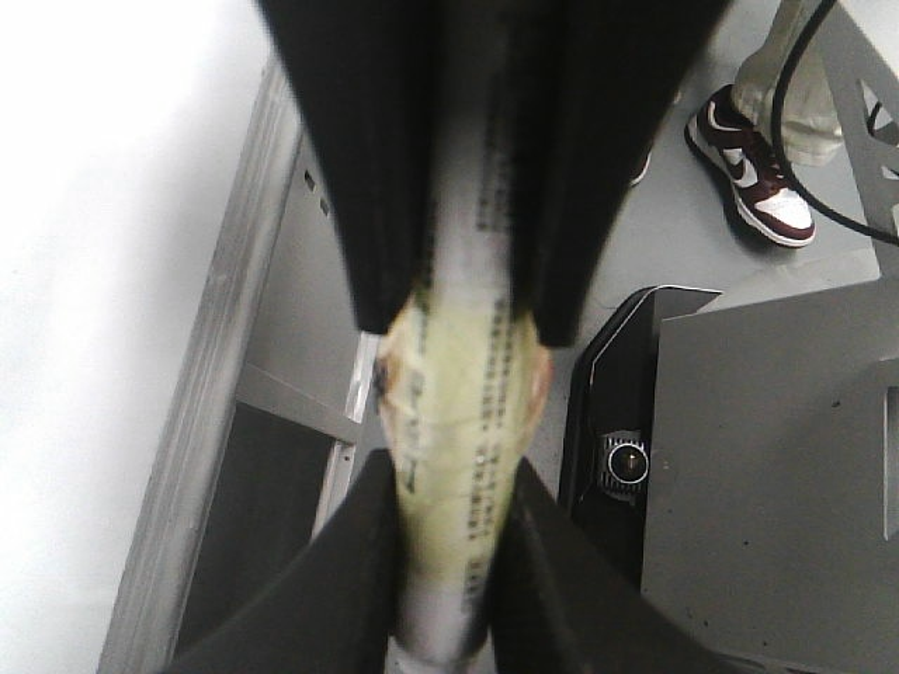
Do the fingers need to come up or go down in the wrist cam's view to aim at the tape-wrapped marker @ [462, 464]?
up
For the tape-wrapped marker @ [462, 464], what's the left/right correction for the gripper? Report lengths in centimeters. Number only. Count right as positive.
0.2
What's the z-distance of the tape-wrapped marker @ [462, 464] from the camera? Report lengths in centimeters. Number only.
9.2
